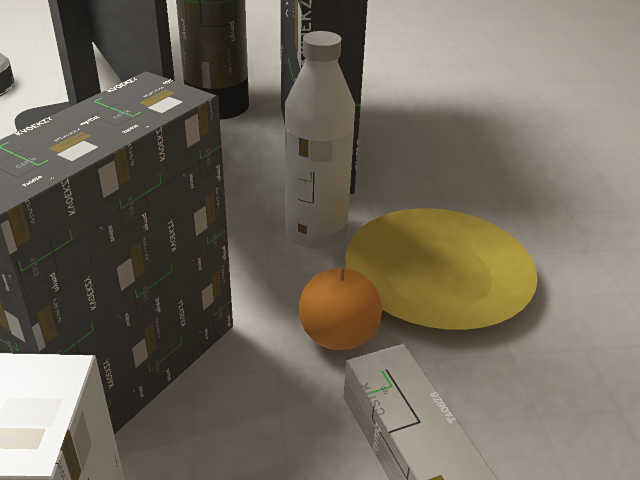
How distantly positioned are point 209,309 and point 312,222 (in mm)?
145

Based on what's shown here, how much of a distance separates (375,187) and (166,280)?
318 mm

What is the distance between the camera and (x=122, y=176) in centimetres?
39.4

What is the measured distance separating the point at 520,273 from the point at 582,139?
293 mm

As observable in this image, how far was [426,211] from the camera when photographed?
2.195ft

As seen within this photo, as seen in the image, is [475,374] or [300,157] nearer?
[475,374]

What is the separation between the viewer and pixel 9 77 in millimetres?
870

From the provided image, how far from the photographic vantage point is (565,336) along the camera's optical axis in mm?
563

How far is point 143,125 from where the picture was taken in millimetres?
407

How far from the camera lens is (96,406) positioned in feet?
1.05

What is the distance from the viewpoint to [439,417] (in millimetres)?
447

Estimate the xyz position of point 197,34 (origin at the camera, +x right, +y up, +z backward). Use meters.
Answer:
(-0.134, 0.224, -0.773)

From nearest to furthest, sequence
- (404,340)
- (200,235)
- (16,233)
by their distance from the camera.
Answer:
(16,233) < (200,235) < (404,340)

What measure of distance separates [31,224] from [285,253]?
308mm

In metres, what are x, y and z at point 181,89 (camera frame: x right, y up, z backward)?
(-0.087, 0.094, -0.445)

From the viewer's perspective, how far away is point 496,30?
1.09m

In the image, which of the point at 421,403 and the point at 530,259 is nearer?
the point at 421,403
